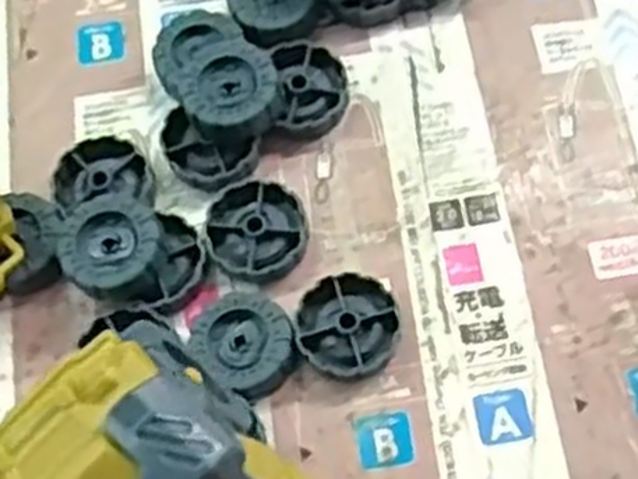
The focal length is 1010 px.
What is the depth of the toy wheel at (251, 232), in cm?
39.2
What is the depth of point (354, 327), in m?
0.372
